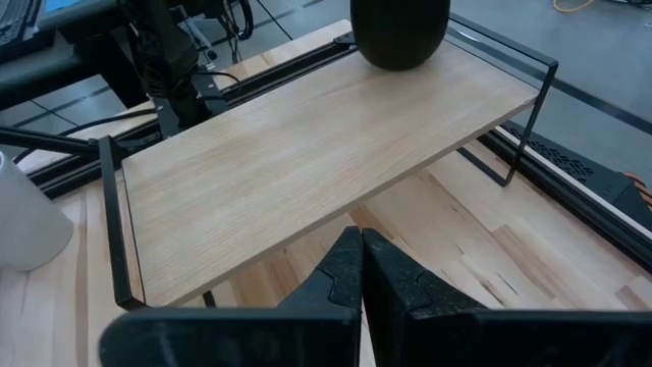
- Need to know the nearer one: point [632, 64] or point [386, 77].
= point [386, 77]
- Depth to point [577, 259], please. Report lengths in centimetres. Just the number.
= 36.4
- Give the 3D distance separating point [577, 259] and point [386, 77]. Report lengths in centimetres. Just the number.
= 29.4
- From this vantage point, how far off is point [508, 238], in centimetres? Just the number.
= 39.3
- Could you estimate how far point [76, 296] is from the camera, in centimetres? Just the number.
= 43.8
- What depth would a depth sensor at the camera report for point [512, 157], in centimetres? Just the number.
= 44.6
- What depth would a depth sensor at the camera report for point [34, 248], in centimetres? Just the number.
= 45.9
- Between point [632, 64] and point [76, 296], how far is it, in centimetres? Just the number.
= 250.2
